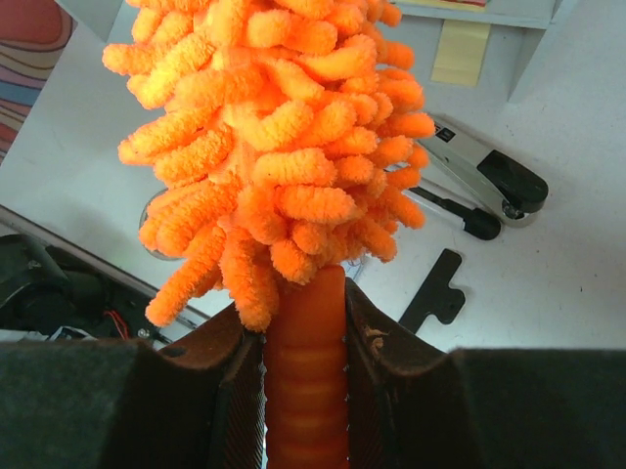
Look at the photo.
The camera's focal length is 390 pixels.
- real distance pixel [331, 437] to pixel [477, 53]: 46.0 centimeters
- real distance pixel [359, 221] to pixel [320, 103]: 3.4 centimeters
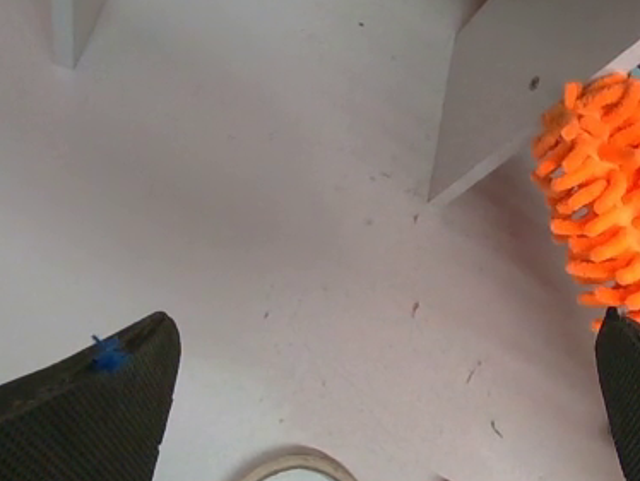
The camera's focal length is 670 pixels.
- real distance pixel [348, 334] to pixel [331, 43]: 20.5 centimeters
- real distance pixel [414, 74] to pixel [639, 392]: 40.0 centimeters
